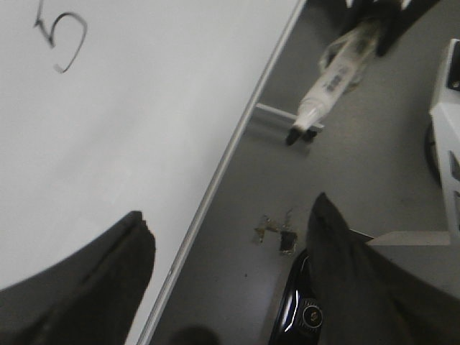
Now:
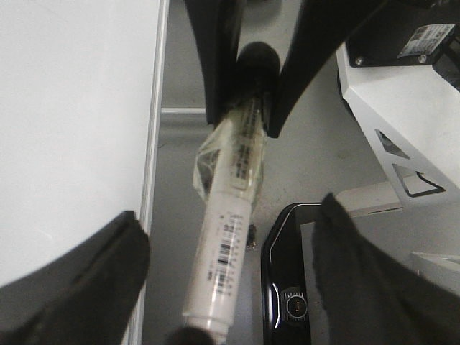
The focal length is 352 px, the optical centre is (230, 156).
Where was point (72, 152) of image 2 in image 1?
[197, 78]
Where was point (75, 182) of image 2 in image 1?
[192, 101]
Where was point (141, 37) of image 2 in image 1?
[271, 18]
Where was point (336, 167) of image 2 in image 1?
[396, 212]
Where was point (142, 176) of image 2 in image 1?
[235, 123]
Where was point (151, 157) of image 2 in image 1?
[246, 111]
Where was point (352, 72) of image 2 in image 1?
[446, 92]
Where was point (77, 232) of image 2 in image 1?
[181, 137]
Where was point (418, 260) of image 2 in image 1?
[450, 291]
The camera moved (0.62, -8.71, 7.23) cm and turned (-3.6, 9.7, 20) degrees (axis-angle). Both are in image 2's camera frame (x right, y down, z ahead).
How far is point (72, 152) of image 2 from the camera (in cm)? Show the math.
Same point in image 1: (197, 78)
Lens distortion: small
Corrected for the turn = (197, 78) rotated by (3.6, -9.7, -20) degrees = (105, 79)
Shift in y = 79 - 152 = -73 px
Pixels from centre = 79 - 156 = -77 px
Depth = (focal length * move down - pixels from centre * move ahead) / shift = (352 * (-8.71) - (-77) * 7.23) / (-73) = (-3065.92 - (-556.71)) / (-73) = -2509.21 / (-73) = 34.4 cm
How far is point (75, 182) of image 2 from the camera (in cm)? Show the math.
Same point in image 1: (192, 101)
Lens distortion: small
Corrected for the turn = (192, 101) rotated by (3.6, -9.7, -20) degrees = (109, 104)
Shift in y = 104 - 182 = -78 px
Pixels from centre = 104 - 156 = -52 px
Depth = (focal length * move down - pixels from centre * move ahead) / shift = (352 * (-8.71) - (-52) * 7.23) / (-78) = (-3065.92 - (-375.96)) / (-78) = -2689.96 / (-78) = 34.5 cm
